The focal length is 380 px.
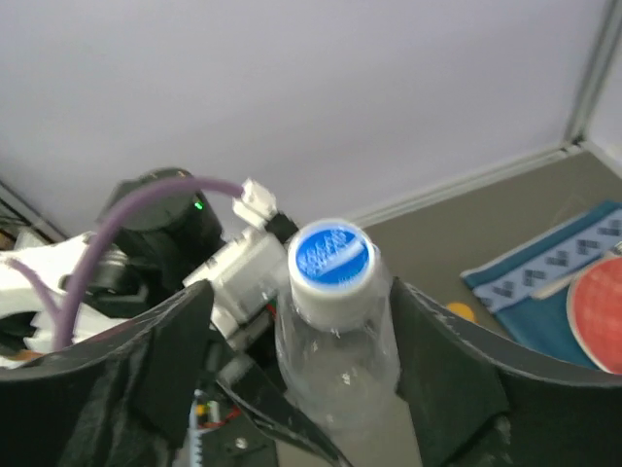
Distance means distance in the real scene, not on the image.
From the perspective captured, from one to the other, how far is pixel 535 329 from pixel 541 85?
44.1 cm

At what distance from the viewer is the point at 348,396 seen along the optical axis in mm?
175

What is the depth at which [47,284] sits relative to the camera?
322 millimetres

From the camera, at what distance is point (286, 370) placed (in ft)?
0.60

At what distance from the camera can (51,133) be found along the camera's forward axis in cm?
55.8

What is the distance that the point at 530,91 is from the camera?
69.0 cm

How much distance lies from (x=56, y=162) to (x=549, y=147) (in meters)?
0.93

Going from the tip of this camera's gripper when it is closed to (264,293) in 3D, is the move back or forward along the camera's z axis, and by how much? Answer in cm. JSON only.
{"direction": "forward", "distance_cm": 3.9}

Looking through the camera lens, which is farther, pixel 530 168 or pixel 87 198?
pixel 530 168

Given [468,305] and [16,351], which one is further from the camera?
[468,305]

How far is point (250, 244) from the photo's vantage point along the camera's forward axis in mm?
193

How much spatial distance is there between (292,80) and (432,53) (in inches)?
8.97

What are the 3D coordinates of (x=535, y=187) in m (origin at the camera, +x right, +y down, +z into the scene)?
(0.424, -0.093, 0.712)

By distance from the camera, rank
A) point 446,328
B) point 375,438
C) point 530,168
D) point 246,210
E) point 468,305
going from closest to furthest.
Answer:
point 446,328 → point 246,210 → point 375,438 → point 468,305 → point 530,168

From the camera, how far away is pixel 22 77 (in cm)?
49.5

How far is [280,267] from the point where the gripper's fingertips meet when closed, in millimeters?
44

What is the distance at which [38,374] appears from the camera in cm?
6.1

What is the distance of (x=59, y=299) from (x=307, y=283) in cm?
28.2

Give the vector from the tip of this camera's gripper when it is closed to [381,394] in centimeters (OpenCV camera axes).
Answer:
(3.7, 5.3, 2.8)

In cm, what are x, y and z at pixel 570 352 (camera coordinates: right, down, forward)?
(36.2, 16.1, 52.4)

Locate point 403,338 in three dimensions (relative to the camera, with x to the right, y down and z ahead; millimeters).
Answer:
(32, 35, 132)

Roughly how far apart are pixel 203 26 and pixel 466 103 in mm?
461

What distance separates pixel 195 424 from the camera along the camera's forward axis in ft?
1.95

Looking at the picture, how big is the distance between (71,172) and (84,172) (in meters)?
0.02

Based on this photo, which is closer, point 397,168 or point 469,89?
point 469,89

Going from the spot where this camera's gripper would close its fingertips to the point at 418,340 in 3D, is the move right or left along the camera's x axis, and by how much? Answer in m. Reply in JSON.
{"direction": "right", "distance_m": 0.036}

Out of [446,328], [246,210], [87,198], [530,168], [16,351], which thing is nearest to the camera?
[446,328]
